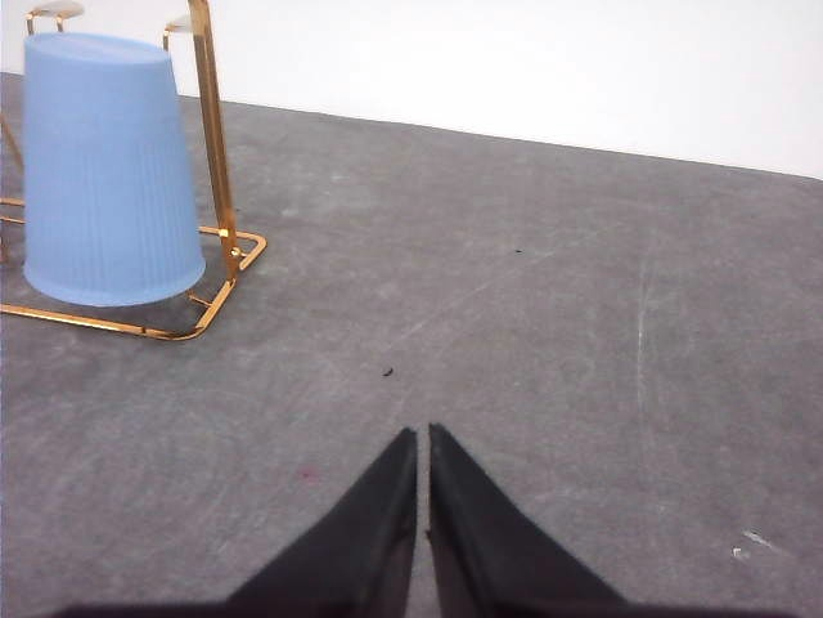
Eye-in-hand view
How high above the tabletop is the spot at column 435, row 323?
It's 0 mm up.
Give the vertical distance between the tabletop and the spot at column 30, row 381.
It's 0 mm up.
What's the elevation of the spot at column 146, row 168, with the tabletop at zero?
It's 103 mm up.
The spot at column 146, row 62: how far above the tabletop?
It's 145 mm up.
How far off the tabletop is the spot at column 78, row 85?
It's 138 mm up.
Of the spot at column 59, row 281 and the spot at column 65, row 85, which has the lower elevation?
It's the spot at column 59, row 281.
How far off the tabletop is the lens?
The camera is at 207 mm.
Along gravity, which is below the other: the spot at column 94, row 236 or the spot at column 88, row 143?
The spot at column 94, row 236 is lower.
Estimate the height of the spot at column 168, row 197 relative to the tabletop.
Its height is 87 mm.
